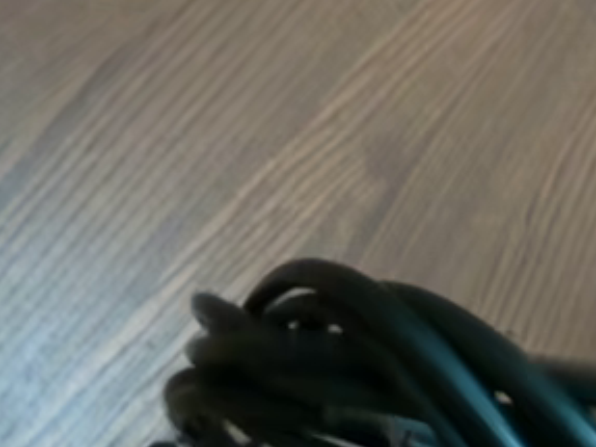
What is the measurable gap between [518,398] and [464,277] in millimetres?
370

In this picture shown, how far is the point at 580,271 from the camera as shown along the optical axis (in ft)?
1.63

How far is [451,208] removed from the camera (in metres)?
0.48

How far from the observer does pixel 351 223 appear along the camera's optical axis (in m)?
0.45

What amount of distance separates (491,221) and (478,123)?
8.1 centimetres

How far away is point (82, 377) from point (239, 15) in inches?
10.67

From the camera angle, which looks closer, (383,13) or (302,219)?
(302,219)

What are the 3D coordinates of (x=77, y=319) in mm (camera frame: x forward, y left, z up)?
(365, 119, -52)

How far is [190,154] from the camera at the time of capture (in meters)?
0.43

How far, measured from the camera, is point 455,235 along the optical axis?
0.47 metres

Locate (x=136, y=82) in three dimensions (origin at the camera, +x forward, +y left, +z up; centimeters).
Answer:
(43.2, 10.3, 9.0)

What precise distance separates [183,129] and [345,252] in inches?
5.10

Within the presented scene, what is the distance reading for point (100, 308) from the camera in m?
0.37

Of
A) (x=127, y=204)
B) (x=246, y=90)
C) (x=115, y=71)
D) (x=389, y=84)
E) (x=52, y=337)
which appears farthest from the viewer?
(x=389, y=84)

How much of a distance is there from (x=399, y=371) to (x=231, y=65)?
38.6 cm

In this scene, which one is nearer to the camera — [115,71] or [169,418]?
[169,418]

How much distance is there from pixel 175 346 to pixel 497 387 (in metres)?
0.30

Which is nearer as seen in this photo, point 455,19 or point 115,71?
point 115,71

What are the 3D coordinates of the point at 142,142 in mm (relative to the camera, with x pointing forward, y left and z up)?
(418, 96, 50)

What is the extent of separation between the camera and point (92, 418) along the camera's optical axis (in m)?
0.35

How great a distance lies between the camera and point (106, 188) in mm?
399

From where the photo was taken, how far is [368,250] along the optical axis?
0.44 m

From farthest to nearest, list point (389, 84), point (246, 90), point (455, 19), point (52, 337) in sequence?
point (455, 19)
point (389, 84)
point (246, 90)
point (52, 337)
